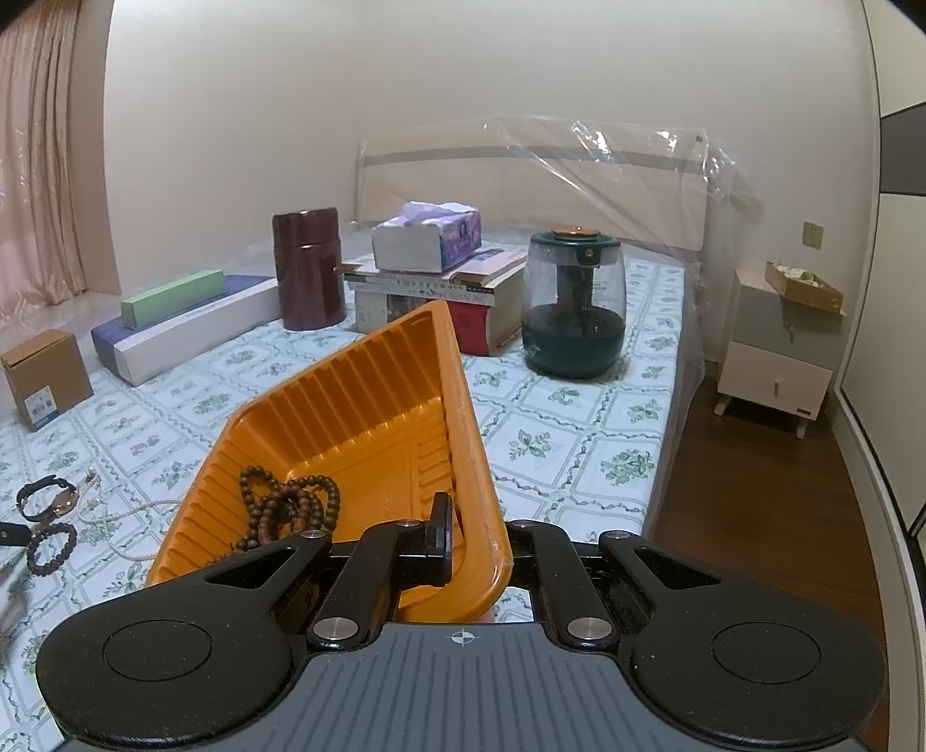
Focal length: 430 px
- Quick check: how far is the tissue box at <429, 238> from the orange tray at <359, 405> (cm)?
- About 24.8 centimetres
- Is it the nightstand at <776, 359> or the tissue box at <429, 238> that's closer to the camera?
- The tissue box
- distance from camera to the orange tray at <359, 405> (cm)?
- About 33.2 centimetres
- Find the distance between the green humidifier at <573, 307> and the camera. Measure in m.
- About 0.442 metres
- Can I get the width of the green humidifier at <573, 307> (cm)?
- About 11.8 centimetres
